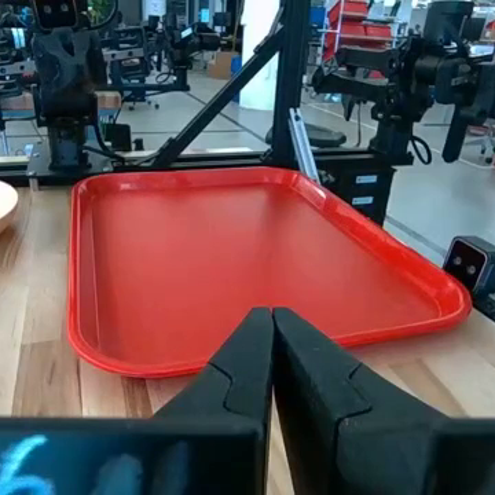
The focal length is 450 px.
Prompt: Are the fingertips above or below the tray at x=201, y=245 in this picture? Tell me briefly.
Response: The fingertips appear below the tray at x=201, y=245 in the picture.

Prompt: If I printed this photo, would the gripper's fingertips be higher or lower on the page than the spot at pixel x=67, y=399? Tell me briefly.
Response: The gripper's fingertips are higher in the photo.

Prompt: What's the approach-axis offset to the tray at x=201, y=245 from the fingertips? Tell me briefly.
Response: The tray at x=201, y=245 is 39.1 cm ahead.

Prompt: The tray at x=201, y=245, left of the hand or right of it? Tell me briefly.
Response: Left, judging by the image.

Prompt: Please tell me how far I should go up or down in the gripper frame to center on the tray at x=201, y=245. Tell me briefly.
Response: You'd move 11.4 cm down.

